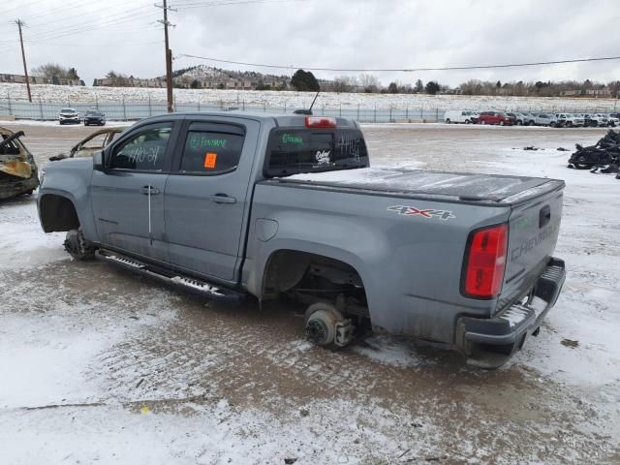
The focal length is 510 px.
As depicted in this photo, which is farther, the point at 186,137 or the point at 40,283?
the point at 40,283

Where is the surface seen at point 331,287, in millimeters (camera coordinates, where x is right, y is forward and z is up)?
(180, 4191, -452)

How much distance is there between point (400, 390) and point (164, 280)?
242 centimetres

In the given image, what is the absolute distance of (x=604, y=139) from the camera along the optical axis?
1766 cm

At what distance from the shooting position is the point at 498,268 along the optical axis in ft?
9.86

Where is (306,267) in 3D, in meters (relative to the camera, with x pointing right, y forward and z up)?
(-0.03, 4.09, -0.29)

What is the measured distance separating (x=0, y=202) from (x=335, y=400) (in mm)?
9207

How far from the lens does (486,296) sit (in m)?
3.04

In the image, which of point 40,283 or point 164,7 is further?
point 164,7

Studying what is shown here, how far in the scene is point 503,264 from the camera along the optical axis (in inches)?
120

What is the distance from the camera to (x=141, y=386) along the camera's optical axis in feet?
11.3

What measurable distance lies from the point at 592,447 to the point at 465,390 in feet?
2.68

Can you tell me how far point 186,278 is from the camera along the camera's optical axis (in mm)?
4613

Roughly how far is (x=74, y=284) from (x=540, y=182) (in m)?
4.69

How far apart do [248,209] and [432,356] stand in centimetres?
185

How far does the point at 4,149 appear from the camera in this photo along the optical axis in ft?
31.2

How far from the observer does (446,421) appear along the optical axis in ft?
10.3

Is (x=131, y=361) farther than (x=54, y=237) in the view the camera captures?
No

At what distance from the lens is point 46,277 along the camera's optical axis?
222 inches

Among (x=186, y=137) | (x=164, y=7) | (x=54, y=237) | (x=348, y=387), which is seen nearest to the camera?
(x=348, y=387)

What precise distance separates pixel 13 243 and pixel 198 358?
15.2 feet

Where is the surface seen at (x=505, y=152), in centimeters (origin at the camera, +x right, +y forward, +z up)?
(888, 2308, 364)

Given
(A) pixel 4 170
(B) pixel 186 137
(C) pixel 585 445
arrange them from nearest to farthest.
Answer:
1. (C) pixel 585 445
2. (B) pixel 186 137
3. (A) pixel 4 170
